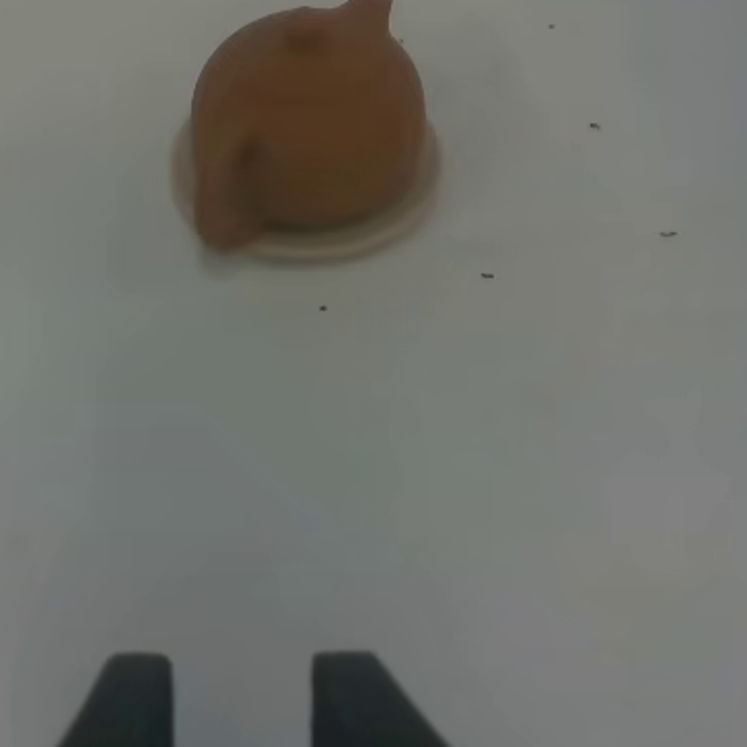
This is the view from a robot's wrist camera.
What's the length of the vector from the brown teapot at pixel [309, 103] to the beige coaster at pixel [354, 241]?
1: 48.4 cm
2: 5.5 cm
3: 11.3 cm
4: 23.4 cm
2
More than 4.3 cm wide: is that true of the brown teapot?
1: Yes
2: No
1
